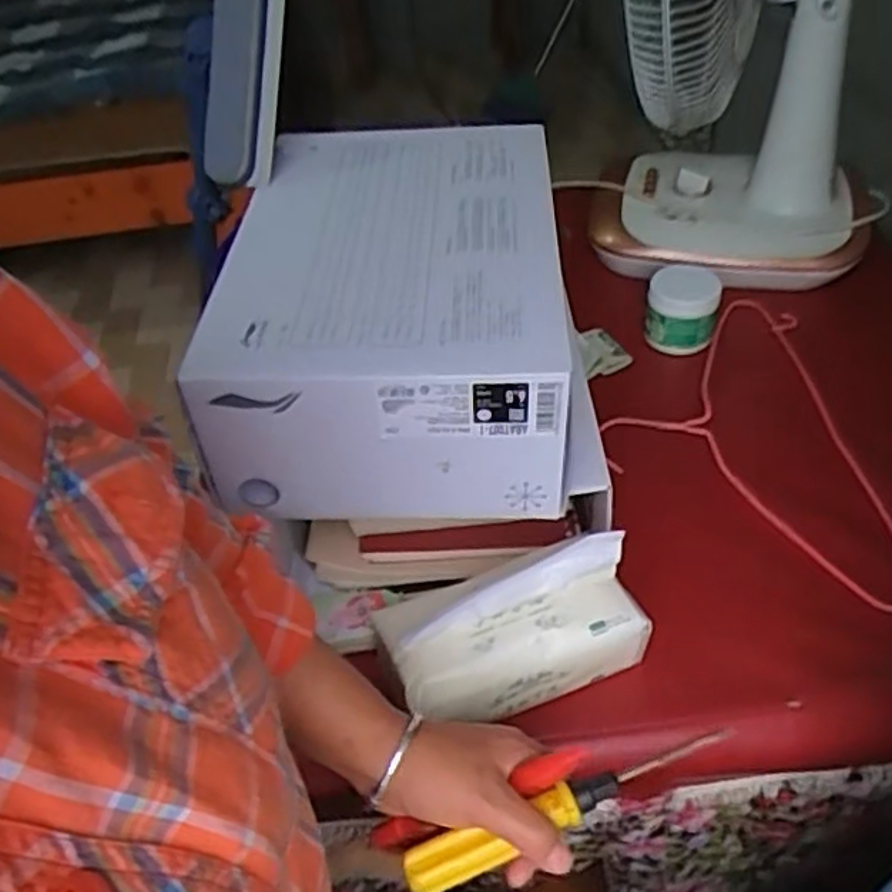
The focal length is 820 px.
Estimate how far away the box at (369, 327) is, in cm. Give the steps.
Edge pixels: (178, 378), (586, 378)
Physical span ≈ 30.9 cm
Span in pixels = 586 - 178 = 408 px
Distance from the camera = focal length · physical span / span in pixels = 820 · 30.9 / 408 = 62.1 cm
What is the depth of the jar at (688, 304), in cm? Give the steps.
Edge pixels: (683, 264), (683, 356)
Physical span ≈ 9.7 cm
Span in pixels = 356 - 264 = 92 px
Distance from the camera = focal length · physical span / span in pixels = 820 · 9.7 / 92 = 86.5 cm
